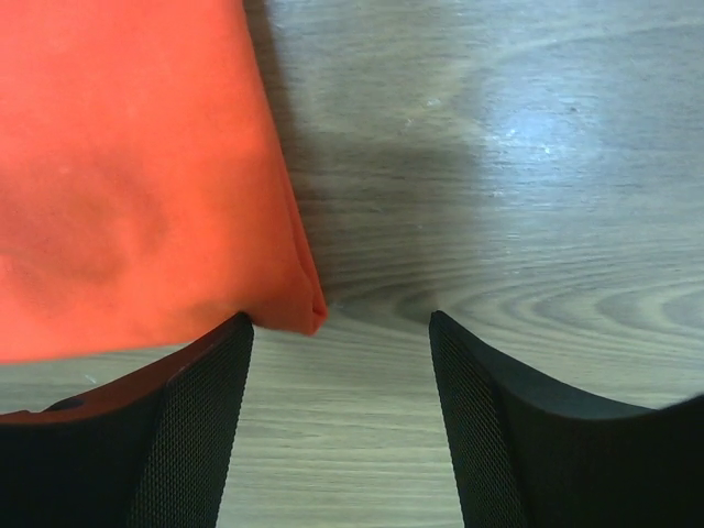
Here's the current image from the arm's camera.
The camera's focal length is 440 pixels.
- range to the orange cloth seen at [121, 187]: 12.5 centimeters
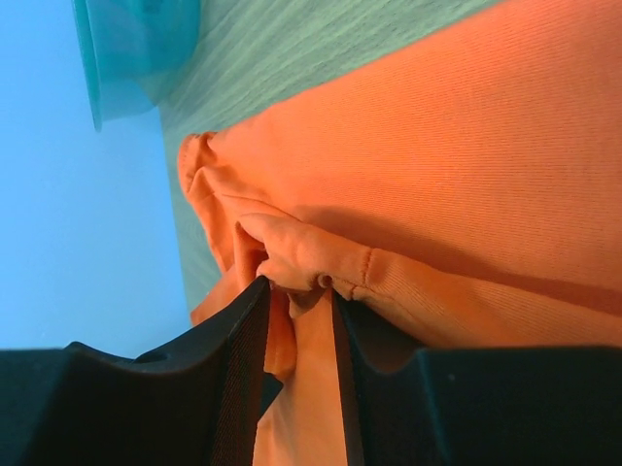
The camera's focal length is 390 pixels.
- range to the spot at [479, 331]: 8.7 centimeters
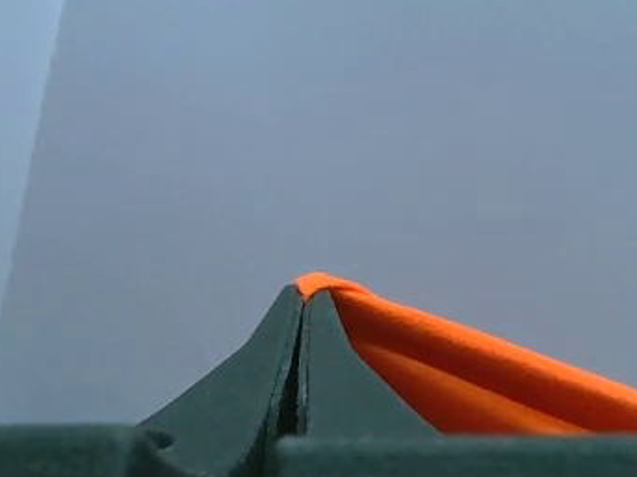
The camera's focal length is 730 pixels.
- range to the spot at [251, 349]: 10.9 centimeters
